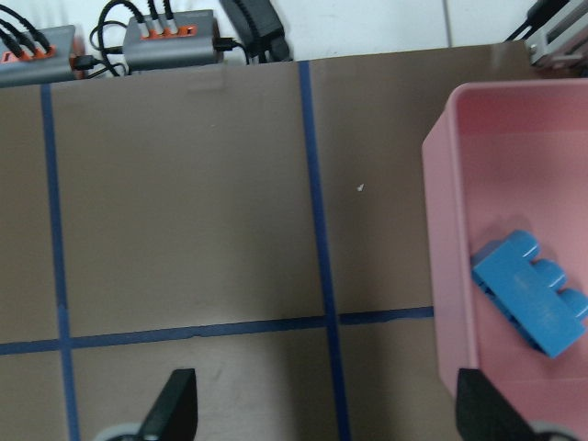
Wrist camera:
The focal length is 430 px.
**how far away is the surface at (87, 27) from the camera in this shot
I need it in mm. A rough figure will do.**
454 mm.

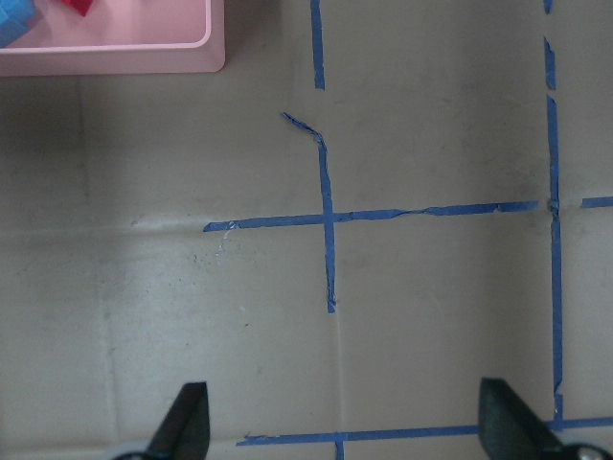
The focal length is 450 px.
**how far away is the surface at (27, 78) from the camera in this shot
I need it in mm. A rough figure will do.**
465 mm.

